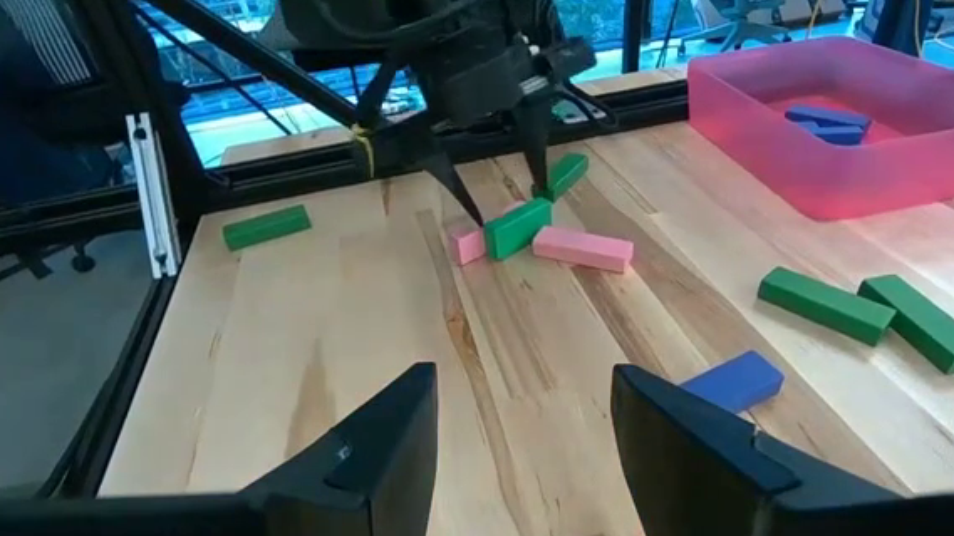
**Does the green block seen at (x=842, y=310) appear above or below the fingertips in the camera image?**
above

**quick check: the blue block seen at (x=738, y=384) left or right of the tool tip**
right

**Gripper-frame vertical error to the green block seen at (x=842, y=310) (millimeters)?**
72 down

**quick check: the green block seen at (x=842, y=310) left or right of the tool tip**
right

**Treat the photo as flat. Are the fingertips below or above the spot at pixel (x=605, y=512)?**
above

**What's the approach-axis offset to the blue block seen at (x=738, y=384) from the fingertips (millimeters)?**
166

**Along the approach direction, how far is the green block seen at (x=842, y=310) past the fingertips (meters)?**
0.213

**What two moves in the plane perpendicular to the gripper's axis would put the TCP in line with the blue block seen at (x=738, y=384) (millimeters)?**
125 right, 96 down

